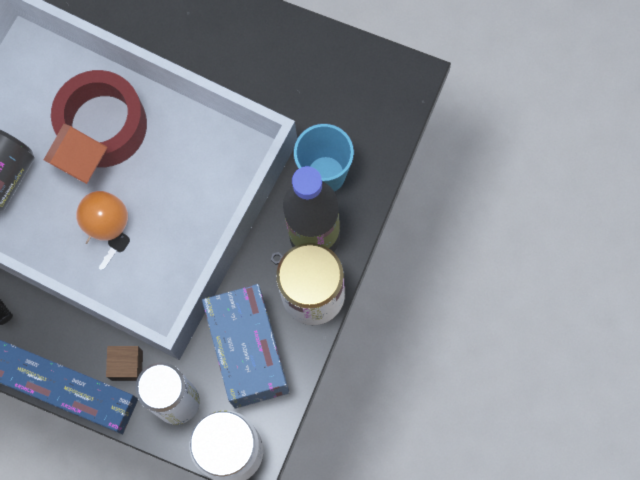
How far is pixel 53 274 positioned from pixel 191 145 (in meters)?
0.226

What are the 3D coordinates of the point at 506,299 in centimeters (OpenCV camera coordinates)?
(30.9, 9.9, 215.2)

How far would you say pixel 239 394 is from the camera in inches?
56.29

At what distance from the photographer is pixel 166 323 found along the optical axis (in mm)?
1524

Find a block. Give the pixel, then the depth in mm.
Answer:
[124, 363], 1481 mm

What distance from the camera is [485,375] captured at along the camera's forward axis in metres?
2.122

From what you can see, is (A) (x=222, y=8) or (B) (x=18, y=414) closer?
(A) (x=222, y=8)

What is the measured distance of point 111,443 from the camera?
211.4 cm

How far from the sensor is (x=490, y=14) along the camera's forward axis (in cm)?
227.6

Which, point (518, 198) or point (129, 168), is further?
point (518, 198)

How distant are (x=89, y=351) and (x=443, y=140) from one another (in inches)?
35.49

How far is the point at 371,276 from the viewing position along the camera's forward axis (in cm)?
216.8

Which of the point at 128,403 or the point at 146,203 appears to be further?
the point at 146,203

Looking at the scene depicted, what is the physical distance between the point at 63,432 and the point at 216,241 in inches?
28.26

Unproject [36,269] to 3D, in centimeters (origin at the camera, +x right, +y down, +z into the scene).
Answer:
(-33.7, 3.5, 154.5)

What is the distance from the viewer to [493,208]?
7.186 ft

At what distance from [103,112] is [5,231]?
0.613 feet

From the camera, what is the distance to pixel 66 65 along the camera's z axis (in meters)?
1.607
